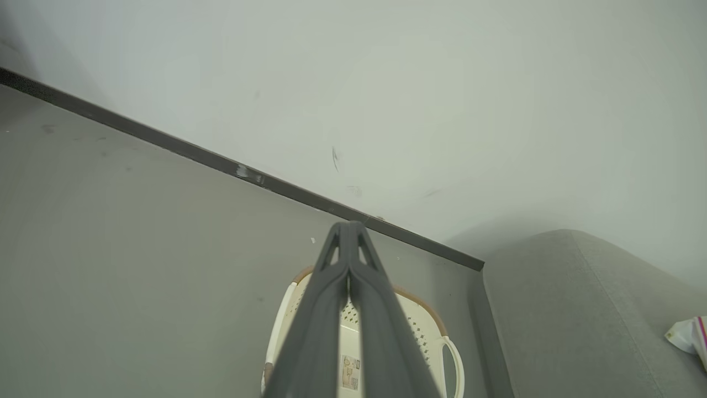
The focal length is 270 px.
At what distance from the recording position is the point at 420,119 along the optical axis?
54.9 centimetres

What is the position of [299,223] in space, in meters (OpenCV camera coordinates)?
(-0.134, 0.076, 0.677)

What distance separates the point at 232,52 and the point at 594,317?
2.564 ft

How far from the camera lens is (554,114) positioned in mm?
510

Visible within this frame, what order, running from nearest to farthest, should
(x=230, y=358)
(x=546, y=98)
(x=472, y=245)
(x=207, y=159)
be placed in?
(x=230, y=358)
(x=546, y=98)
(x=207, y=159)
(x=472, y=245)

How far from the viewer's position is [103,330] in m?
0.39

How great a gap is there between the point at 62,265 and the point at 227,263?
0.840 ft

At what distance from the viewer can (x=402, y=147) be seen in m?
0.60

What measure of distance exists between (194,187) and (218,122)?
6.23 inches

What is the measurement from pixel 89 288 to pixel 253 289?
0.848ft

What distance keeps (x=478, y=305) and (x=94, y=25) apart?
102.5cm

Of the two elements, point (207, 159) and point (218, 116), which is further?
point (207, 159)

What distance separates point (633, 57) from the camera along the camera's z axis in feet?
1.40

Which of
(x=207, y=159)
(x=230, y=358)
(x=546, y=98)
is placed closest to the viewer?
(x=230, y=358)

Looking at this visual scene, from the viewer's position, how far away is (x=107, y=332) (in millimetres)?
386

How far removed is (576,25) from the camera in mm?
412

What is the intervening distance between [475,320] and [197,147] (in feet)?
2.69

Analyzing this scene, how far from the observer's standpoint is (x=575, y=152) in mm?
556

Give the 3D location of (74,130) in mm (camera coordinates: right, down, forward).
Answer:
(-629, -140, 576)

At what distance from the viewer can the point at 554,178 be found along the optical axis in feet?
1.98

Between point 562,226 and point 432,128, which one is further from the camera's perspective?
point 562,226

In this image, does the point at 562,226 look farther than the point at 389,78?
Yes

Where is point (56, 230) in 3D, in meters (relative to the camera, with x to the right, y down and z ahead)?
(-0.515, 0.065, 0.439)
